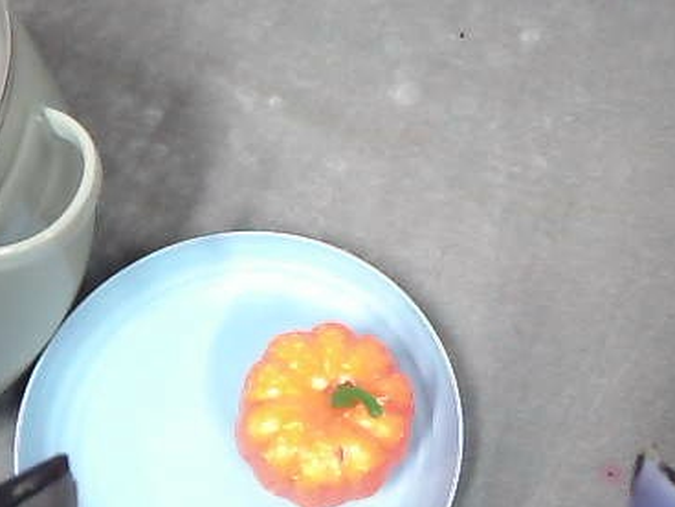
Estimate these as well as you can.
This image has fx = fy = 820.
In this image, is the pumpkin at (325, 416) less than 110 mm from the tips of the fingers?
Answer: No
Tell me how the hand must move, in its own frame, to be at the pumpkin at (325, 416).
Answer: Left 12 mm / down 92 mm / forward 194 mm
